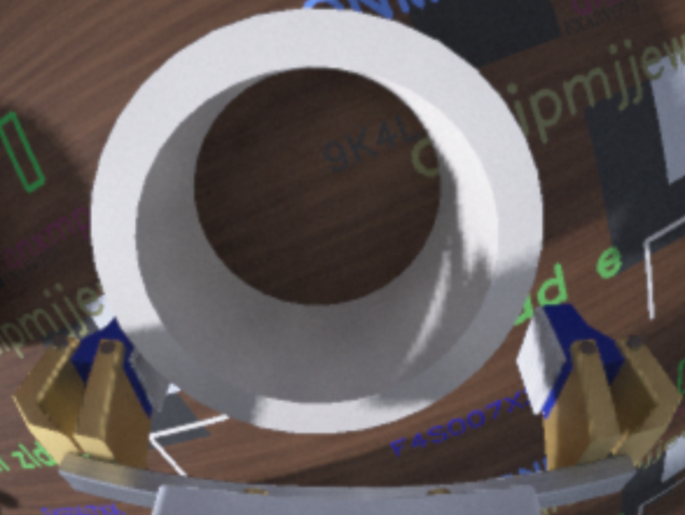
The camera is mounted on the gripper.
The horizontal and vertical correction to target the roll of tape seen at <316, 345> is 1cm left and 0cm down.
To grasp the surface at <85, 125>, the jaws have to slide left.
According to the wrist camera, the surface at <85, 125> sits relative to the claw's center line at 5cm up.
